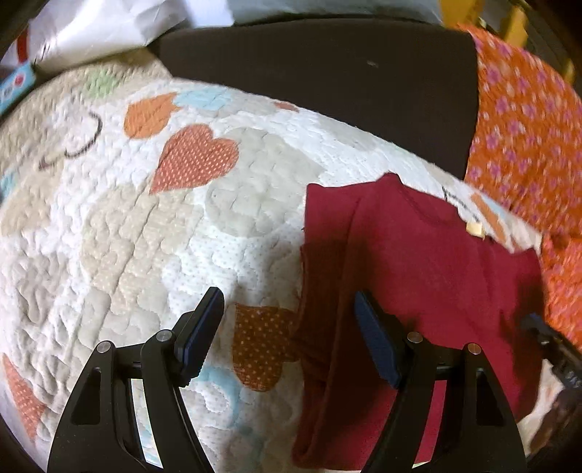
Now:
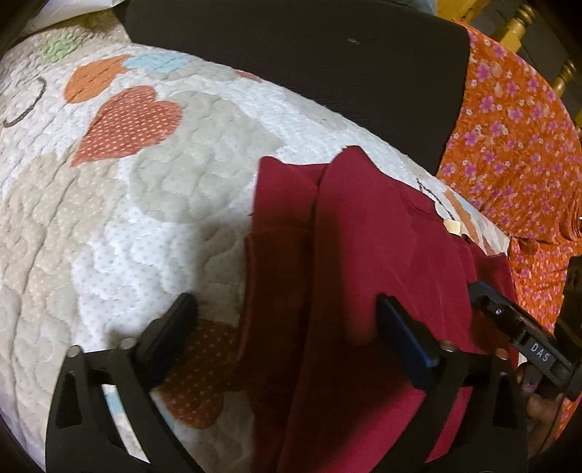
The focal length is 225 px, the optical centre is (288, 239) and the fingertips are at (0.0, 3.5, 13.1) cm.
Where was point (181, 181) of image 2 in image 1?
[247, 205]
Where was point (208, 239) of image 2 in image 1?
[272, 248]
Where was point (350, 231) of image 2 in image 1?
[378, 241]
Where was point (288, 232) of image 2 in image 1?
[331, 240]
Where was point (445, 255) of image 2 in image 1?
[467, 256]
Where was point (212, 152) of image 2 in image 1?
[269, 181]
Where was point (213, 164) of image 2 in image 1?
[270, 191]
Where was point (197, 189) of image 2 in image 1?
[260, 211]
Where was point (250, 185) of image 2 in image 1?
[300, 206]
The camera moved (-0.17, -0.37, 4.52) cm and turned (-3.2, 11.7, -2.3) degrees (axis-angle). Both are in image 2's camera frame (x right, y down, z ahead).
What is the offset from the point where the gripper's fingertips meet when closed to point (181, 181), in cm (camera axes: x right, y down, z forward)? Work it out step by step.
In image 1: (247, 205)
Lens distortion: too large to triangulate
Depth ≈ 13.0 cm
Right of the camera ≈ -6.9 cm
Down from the camera ≈ -3.8 cm
Offset = (right, down, depth) - fingertips = (-6.9, -3.8, 13.0) - (0.0, 3.5, 13.1) = (-6.9, -7.3, -0.1) cm
Is that point where the fingertips would close? no
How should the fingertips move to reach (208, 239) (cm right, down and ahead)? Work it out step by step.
In image 1: (272, 248)
Lens distortion: too large to triangulate
Depth ≈ 12.5 cm
Right of the camera ≈ -4.7 cm
Down from the camera ≈ 0.0 cm
Offset = (right, down, depth) - fingertips = (-4.7, 0.0, 12.5) - (0.0, 3.5, 13.1) = (-4.7, -3.5, -0.6) cm
Is that point where the fingertips would close? no
